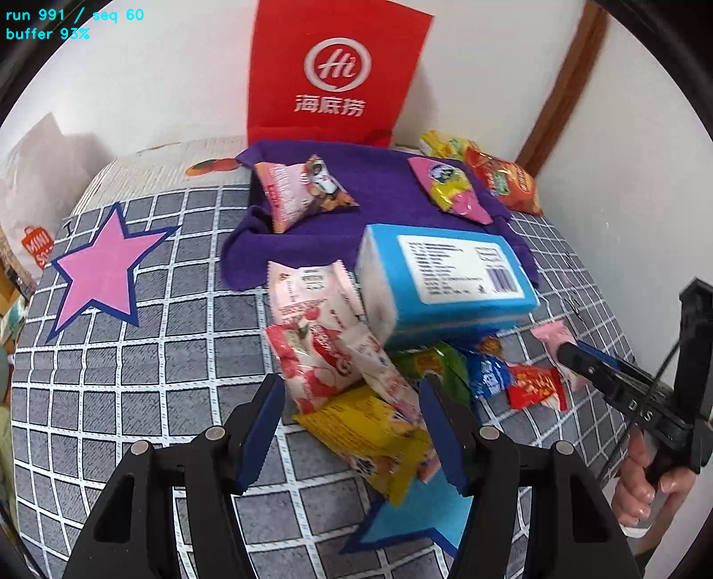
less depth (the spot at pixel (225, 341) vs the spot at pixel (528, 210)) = The spot at pixel (225, 341).
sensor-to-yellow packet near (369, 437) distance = 13.2 centimeters.
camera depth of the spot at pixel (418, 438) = 12.3 centimeters.
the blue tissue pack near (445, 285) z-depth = 19.3 centimeters.
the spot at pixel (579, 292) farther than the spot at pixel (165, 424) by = 19.8 centimeters.
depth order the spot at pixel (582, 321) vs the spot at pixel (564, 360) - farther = The spot at pixel (582, 321).
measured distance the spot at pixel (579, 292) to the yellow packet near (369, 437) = 44.1 centimeters.
